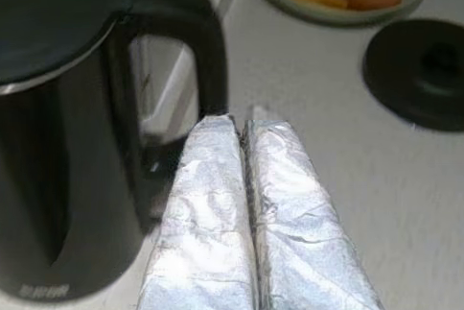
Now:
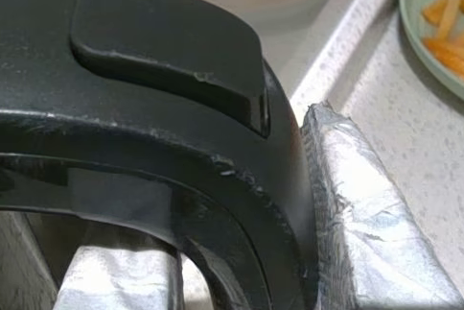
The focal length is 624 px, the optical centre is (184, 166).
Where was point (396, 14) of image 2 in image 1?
out of view
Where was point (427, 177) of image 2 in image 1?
[274, 49]
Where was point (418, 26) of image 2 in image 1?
out of view
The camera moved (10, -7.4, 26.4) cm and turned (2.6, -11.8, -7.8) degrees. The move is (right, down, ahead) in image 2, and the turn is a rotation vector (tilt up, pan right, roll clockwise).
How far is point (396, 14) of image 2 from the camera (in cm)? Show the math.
Match in image 1: out of view, so can't triangulate
Depth by eye ≈ 41.2 cm
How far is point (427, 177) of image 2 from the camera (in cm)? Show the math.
Match in image 1: (274, 49)
Lens distortion: small
Without the rotation = (274, 49) rotated by (-2.6, 11.8, 7.8) degrees = (424, 95)
Disparity in y = 95 − 177 = -82 px
Pixels from centre = 95 − 166 = -71 px
Depth = (focal length × move down − pixels from centre × move ahead) / disparity = (624 × (-7.4) − (-71) × 26.4) / (-82) = (-4617.6 − (-1874.4)) / (-82) = -2743.2 / (-82) = 33.5 cm
